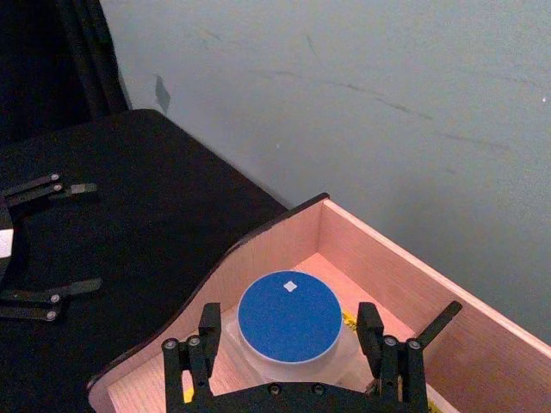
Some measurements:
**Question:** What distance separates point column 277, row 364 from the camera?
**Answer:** 14.7 centimetres

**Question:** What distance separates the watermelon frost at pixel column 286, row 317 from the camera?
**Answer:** 16.1 centimetres

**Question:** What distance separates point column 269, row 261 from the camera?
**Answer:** 24.0 centimetres

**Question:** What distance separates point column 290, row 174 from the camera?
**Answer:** 42.6 centimetres

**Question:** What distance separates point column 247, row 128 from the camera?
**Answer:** 45.9 centimetres

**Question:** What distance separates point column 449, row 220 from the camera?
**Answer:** 27.7 centimetres

